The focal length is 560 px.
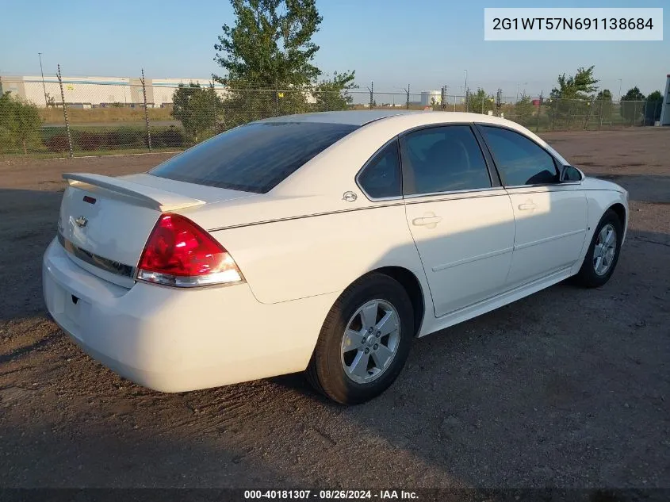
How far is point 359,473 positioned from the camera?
2.50 m

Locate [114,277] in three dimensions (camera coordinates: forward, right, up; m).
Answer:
(2.56, -1.01, -0.12)

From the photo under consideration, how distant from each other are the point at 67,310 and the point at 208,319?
91cm

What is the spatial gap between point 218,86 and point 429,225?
18.4m

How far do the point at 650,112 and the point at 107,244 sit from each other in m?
47.6

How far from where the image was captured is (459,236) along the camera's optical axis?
3.38 metres

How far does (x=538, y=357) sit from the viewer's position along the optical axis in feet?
12.0

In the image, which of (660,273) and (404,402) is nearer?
(404,402)

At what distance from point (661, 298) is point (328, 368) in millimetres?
3364

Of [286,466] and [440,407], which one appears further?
[440,407]

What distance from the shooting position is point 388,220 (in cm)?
300

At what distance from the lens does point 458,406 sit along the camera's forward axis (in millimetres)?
3049

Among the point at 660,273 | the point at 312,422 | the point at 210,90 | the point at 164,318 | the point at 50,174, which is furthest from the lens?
the point at 210,90

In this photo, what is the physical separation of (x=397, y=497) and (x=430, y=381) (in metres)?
1.05

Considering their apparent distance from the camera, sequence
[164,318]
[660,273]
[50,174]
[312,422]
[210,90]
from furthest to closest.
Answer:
1. [210,90]
2. [50,174]
3. [660,273]
4. [312,422]
5. [164,318]

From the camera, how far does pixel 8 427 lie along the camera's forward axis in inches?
110

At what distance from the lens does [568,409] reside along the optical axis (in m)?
3.02

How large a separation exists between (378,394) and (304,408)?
42cm

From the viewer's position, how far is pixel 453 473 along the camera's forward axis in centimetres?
250

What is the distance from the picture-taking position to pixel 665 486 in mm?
2406

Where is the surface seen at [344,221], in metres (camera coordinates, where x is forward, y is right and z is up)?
(2.81, 0.05, 0.15)

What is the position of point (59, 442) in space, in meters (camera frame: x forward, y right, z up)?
(2.69, -1.33, -0.92)

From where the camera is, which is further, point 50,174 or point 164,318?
point 50,174
